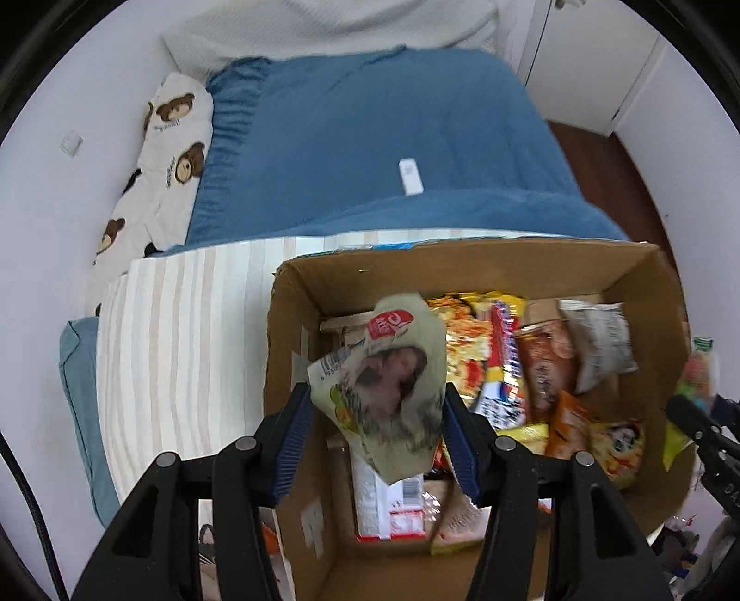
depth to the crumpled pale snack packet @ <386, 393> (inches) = 3.9
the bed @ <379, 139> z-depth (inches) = 27.4
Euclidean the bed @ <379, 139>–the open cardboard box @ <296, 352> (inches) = 28.4
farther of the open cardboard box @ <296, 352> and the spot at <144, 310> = spot at <144, 310>
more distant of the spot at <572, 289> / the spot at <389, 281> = spot at <572, 289>
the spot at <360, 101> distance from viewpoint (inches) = 29.0
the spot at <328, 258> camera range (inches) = 6.7
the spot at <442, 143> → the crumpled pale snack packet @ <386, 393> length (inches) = 30.7
